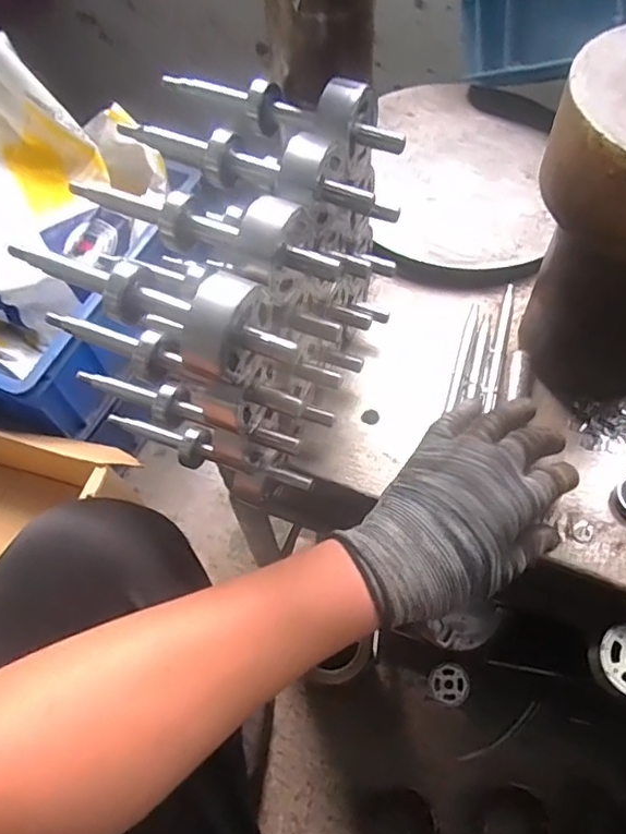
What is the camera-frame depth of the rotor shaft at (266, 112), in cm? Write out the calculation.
Opposite edges: (163, 77), (405, 145)
Physical span parallel to the image plane ~ 15.2 cm
Apparent span = sqrt((405 - 163)**2 + (145 - 77)**2) = 251 px
Focal length ~ 620 px
Depth = focal length * physical span / apparent span = 620 * 15.2 / 251 = 37.5 cm
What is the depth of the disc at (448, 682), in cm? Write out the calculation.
Opposite edges: (448, 662), (448, 707)
Physical span parallel to the image plane ~ 5.9 cm
Apparent span = 707 - 662 = 45 px
Depth = focal length * physical span / apparent span = 620 * 5.9 / 45 = 81.3 cm
